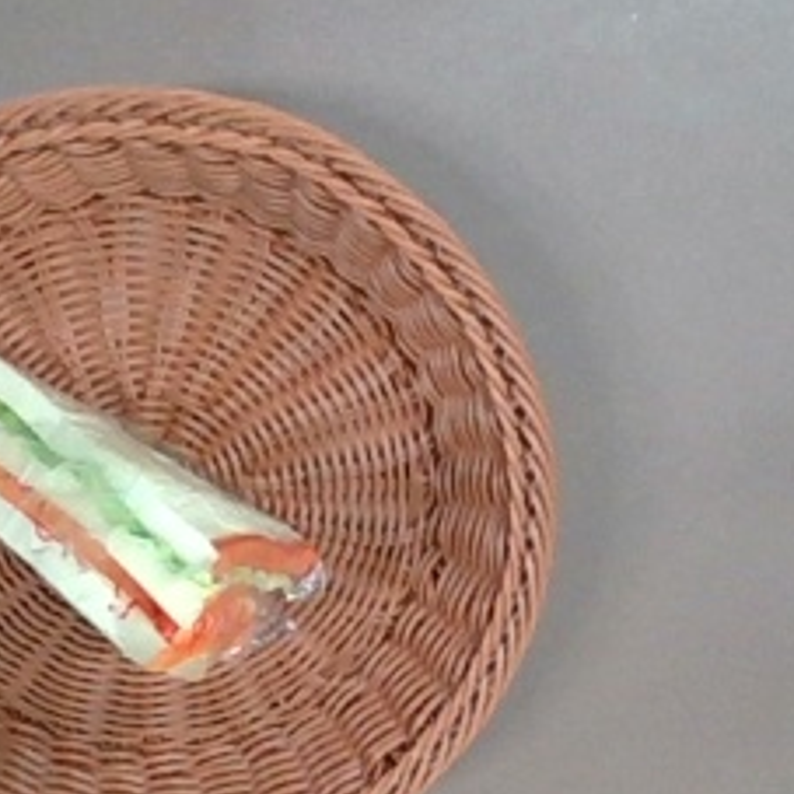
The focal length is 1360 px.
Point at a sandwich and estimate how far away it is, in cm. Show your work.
Location: (117, 512)
Endpoints: (63, 595), (153, 449)
Apparent size = sqrt((153 - 63)**2 + (595 - 449)**2) = 172 px
Real size ~ 5.8 cm
Depth = focal length * real size / apparent size = 1360 * 5.8 / 172 = 45.9 cm
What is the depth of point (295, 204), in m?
0.470
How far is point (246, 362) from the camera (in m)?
0.500
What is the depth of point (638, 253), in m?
0.500
